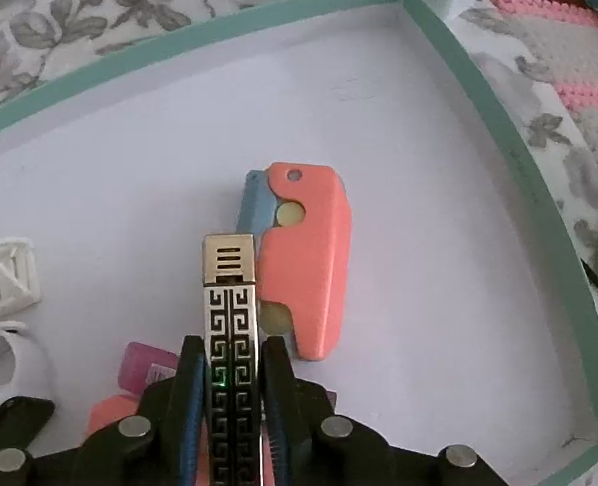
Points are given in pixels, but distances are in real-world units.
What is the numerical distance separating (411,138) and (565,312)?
0.340 ft

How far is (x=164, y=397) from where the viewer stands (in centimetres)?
9.1

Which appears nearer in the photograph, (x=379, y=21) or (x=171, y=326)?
(x=171, y=326)

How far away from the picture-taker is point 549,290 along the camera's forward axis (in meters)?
0.154

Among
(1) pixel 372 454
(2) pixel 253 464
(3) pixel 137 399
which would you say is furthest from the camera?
(3) pixel 137 399

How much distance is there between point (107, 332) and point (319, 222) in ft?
0.316

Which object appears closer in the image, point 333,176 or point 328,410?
point 328,410

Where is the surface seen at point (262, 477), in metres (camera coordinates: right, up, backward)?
(-0.008, -0.067, -0.104)

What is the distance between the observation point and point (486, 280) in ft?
0.525

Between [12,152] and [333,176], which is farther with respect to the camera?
[12,152]

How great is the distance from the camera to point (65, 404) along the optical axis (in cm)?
14.3

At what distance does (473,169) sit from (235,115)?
0.114m

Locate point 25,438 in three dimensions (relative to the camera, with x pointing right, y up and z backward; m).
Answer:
(-0.107, -0.081, -0.125)

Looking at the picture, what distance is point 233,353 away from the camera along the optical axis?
0.112m

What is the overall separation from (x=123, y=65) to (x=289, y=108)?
0.274 ft

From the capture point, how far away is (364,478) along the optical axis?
0.217 feet

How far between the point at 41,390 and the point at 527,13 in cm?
36.3

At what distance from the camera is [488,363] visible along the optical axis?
149 mm

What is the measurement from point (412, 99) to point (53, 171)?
0.182m

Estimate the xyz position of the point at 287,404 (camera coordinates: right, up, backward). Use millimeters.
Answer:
(-2, -38, -91)

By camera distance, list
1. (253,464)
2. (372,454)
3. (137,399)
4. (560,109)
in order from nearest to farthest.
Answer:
1. (372,454)
2. (253,464)
3. (137,399)
4. (560,109)

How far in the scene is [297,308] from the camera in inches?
5.33

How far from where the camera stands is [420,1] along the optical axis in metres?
0.173
